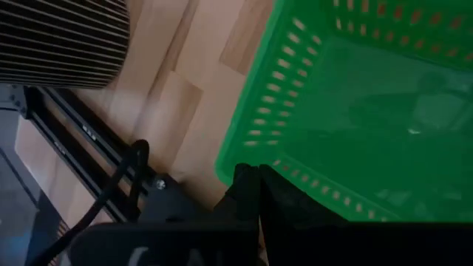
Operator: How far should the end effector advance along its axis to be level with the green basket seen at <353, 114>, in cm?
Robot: about 5.1 centimetres
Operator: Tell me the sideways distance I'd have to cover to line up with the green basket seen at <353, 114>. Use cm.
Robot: 6.3 centimetres right
